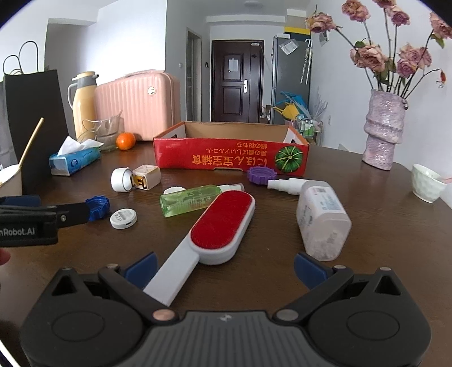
If the camera fired its flash, would the white pill bottle seen at (321, 218) catch more of that light than the purple cap seen at (259, 174)? Answer in JSON.
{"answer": "yes"}

In a camera coordinate system whose z axis points into the scene, would the white pill bottle seen at (321, 218) sit at a higher z than the green bottle seen at (192, 199)? Answer in JSON.
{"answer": "no"}

Would a robot be mistaken if it reported that the small white spray bottle seen at (288, 185) appears left of the green bottle seen at (192, 199) in the camera image? Answer in JSON.
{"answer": "yes"}

If I exchange the positions of the green bottle seen at (192, 199) and the small white spray bottle seen at (288, 185), which way does the green bottle seen at (192, 199) travel in this photo, right or left? Answer in JSON.
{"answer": "right"}

